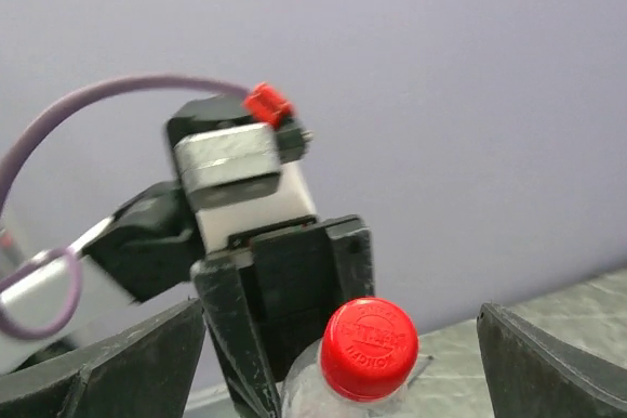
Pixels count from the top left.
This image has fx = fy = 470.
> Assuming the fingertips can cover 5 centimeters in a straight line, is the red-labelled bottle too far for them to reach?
No.
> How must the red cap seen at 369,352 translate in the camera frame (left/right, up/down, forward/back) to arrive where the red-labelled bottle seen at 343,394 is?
Left 0.9 centimeters, then down 1.6 centimeters, then forward 0.8 centimeters.
